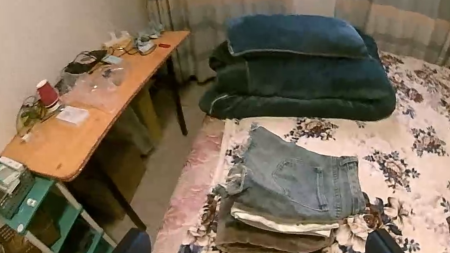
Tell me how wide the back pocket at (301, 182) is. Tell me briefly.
It measures about 13.6 centimeters.
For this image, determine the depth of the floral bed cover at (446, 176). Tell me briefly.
Around 92.5 centimeters.
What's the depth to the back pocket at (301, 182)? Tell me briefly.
About 63.3 centimeters.
